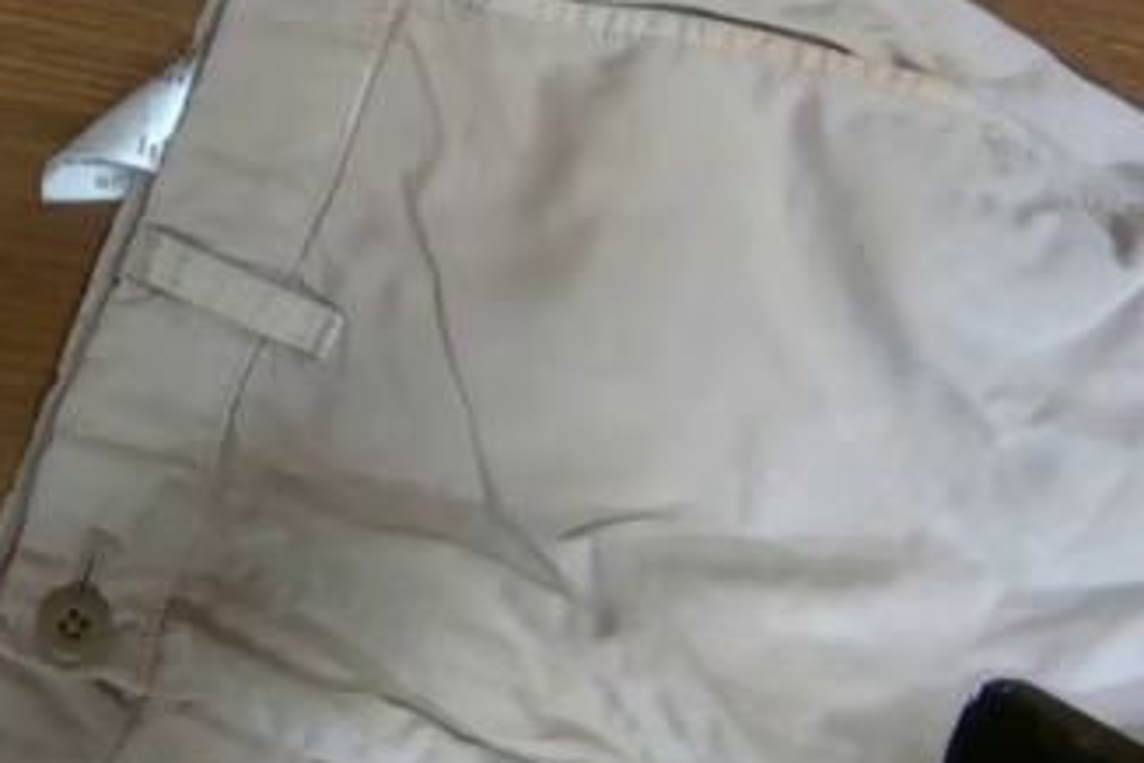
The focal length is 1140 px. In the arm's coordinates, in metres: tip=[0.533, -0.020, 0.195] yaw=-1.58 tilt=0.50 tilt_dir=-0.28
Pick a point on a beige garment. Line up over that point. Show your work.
Beige garment: pixel (708, 383)
Spot straight below the gripper: (305, 466)
Gap right in the picture ≈ 0.107 m
Gap up in the picture ≈ 0.021 m
Picture right, in the arm's axes = (cos(yaw), sin(yaw)) = (cos(-1.58), sin(-1.58)) = (-0.009, -1.000)
Picture up, in the arm's axes = (-sin(yaw), cos(yaw)) = (1.000, -0.009)
Move = gap right × picture right + gap up × picture up = 0.107 × (-0.009, -1.000) + 0.021 × (1.000, -0.009) = (0.020, -0.107) m
New position = tip + move = (0.533, -0.020) + (0.020, -0.107) = (0.553, -0.127) m
Distance to move = √(0.020² + (-0.107)²) = 0.109 m
Lined up before moving (within 0.02 m)? 0.109 ≥ 0.02, so no
